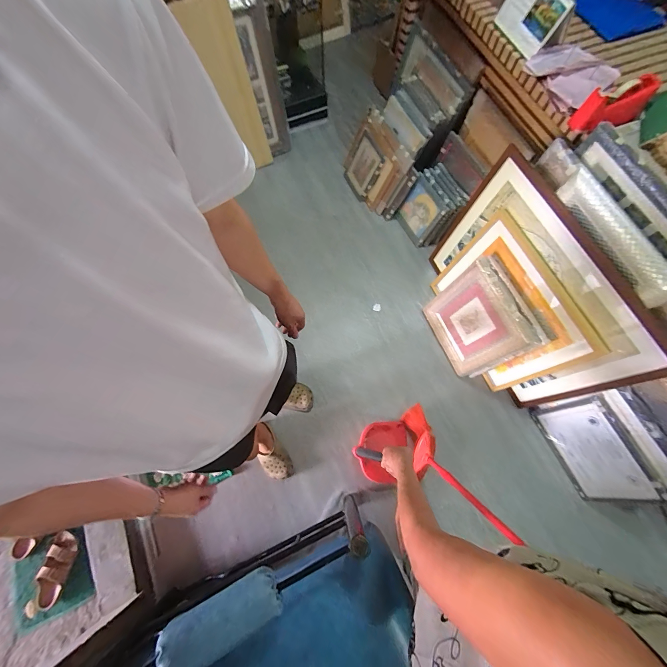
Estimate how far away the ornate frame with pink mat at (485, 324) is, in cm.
126.9
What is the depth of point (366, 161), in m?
1.596
